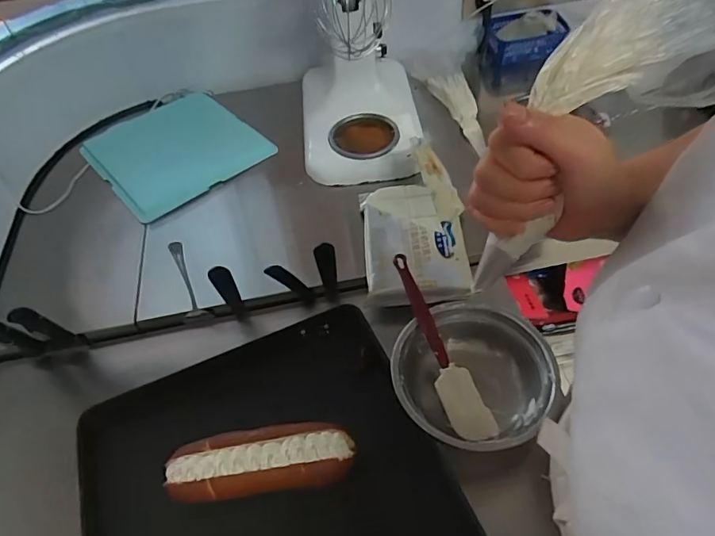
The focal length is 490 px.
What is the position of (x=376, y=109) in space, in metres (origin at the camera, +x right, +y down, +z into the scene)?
(0.042, -0.347, 1.064)

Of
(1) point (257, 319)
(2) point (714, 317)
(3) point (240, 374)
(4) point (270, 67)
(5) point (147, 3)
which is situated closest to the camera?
(2) point (714, 317)

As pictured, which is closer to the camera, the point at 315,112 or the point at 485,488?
the point at 485,488

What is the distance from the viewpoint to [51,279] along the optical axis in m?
0.95

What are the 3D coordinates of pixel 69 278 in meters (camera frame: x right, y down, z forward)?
(-0.570, 0.021, 0.964)

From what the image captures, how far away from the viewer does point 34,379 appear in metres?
0.76

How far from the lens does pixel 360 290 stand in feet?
2.49

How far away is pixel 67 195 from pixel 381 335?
0.64m

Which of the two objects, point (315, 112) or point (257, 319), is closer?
point (257, 319)

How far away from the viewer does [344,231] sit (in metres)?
0.90

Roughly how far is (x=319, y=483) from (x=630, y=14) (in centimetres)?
53.2

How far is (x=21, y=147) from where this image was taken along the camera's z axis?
1.36 m

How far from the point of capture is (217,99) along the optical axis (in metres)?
1.11

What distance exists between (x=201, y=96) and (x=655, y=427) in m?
1.10

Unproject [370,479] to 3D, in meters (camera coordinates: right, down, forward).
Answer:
(0.016, 0.246, 0.567)

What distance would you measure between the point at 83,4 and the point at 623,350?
3.720 feet

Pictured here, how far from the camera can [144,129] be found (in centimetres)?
106.2

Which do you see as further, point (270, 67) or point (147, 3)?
point (270, 67)

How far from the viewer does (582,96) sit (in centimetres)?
29.6

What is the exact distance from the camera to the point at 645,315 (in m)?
0.25

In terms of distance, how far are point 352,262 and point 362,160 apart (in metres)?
0.19

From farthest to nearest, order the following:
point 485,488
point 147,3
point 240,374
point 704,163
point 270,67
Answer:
point 270,67 → point 147,3 → point 240,374 → point 485,488 → point 704,163

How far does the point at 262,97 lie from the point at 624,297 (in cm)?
103.0
